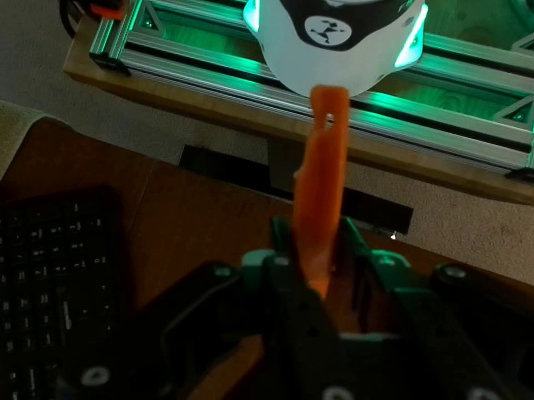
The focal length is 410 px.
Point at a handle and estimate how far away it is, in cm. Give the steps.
Position in the image: (323, 166)
Edges: (294, 188), (342, 194)
Apparent span = sqrt((342 - 294)^2 + (194 - 188)^2) = 48 px
Physical span ≈ 1.8 cm
Distance = focal length * physical span / apparent span = 410 * 1.8 / 48 = 15.4 cm
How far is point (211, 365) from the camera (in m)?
0.12
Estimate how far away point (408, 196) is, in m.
1.11
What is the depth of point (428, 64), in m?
0.42
